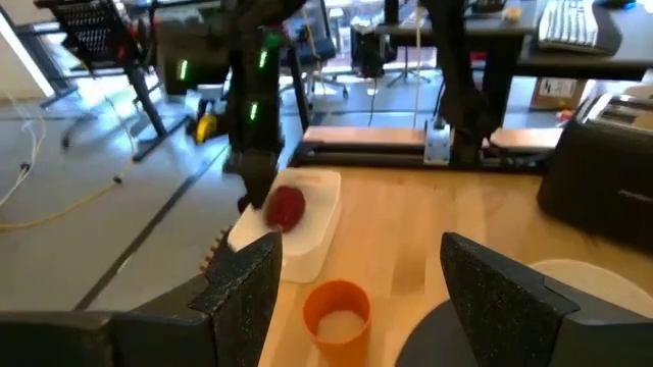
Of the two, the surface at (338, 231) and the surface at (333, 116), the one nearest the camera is the surface at (338, 231).
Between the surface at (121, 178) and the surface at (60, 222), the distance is 1.6ft.
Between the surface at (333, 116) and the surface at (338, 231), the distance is 7.8ft.
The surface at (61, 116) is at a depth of 12.1ft.
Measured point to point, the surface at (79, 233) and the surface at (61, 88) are 9.9ft apart.
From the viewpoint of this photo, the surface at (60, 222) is 7.1ft away.
